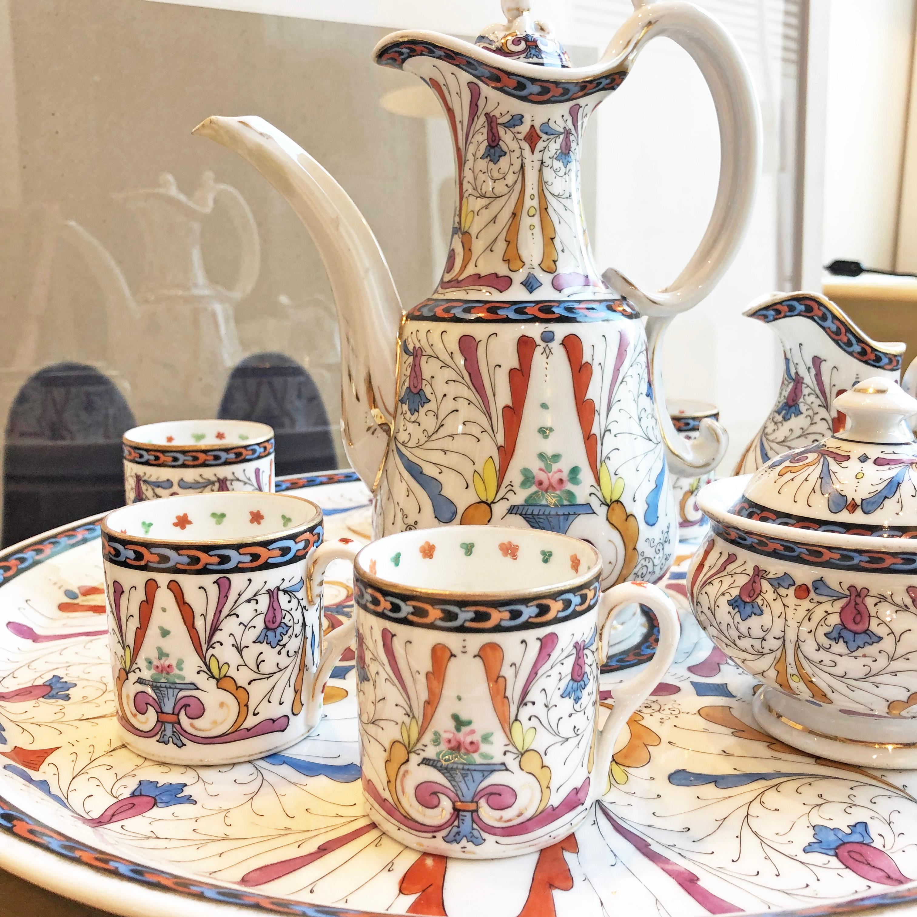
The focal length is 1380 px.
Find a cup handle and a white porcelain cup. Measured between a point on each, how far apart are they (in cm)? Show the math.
Cup handle: pixel (645, 678), depth ≈ 32.0 cm
White porcelain cup: pixel (489, 685), depth ≈ 29.9 cm
Offset in the image plane ≈ 3.7 cm
Depth offset = 32.0 - 29.9 = 2.1 cm
Distance = sqrt(offset in the image plane^2 + depth offset^2) = sqrt(3.7^2 + 2.1^2) = 4.3 cm
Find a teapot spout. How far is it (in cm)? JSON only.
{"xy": [345, 276], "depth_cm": 38.3}
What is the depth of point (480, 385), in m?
0.354
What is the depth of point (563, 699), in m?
0.305
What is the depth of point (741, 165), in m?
0.381
